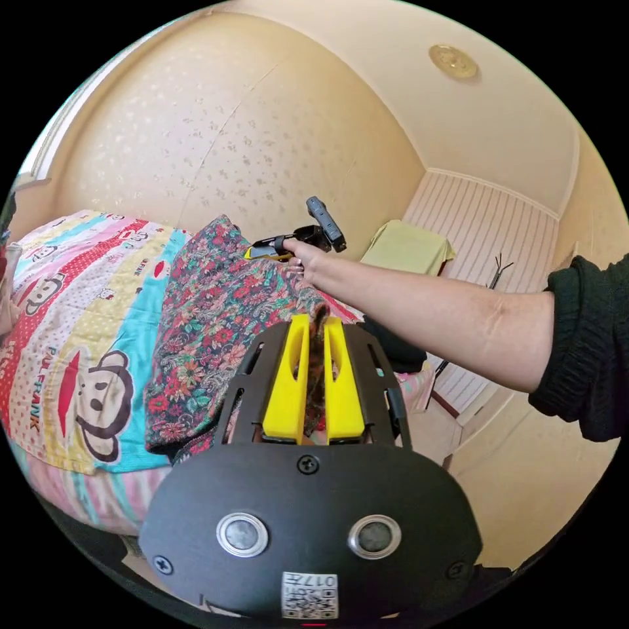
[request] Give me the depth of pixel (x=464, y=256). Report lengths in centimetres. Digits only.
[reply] 150.4
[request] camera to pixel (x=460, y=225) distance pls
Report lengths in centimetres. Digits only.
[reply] 149.9
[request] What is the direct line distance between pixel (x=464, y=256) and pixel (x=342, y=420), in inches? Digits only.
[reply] 87.6
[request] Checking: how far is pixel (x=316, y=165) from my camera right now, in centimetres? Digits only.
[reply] 123.5
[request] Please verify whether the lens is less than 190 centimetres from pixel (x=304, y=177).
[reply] Yes.
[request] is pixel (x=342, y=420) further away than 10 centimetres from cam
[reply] No.
